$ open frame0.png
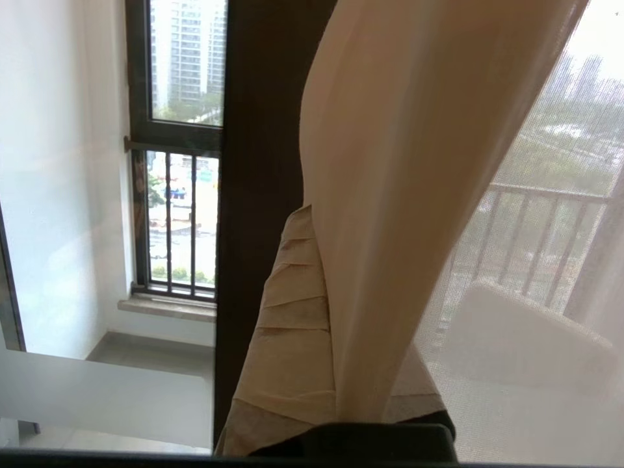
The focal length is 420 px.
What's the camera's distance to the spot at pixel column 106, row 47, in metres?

1.6 meters

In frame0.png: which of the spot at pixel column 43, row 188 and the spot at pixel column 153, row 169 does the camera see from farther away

the spot at pixel column 153, row 169

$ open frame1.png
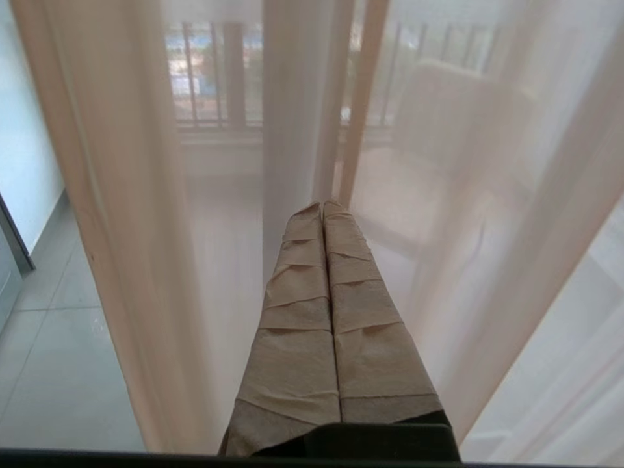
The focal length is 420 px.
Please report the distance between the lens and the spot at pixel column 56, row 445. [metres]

1.2 meters

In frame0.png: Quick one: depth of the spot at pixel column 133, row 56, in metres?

1.7 meters

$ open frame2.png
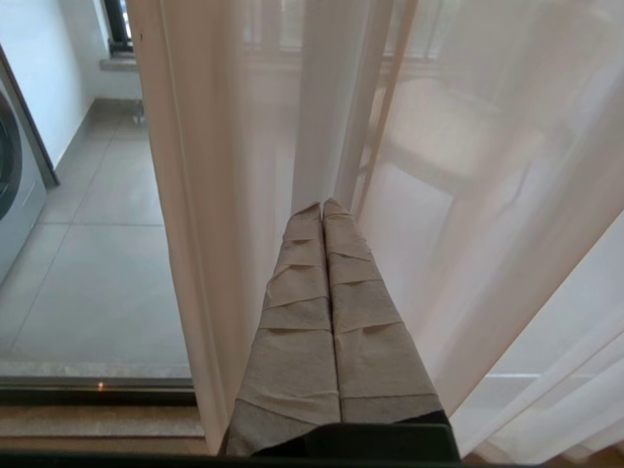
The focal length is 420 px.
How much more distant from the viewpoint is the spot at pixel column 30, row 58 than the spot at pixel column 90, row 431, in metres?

0.4 meters

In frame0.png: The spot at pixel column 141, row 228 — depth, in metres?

1.9 meters

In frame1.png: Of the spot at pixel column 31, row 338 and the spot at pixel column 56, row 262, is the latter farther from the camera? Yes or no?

yes

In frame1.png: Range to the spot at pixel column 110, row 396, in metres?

1.3 meters

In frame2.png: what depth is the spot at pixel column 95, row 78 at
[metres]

1.9 meters

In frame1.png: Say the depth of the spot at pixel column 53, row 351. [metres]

1.4 meters

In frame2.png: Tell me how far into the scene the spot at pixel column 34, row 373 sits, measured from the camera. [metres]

1.1 meters

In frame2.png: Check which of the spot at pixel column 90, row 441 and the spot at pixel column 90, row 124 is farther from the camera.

the spot at pixel column 90, row 124

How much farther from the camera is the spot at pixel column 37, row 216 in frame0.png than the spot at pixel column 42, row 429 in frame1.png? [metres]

0.2 meters

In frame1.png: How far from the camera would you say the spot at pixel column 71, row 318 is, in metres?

1.5 meters

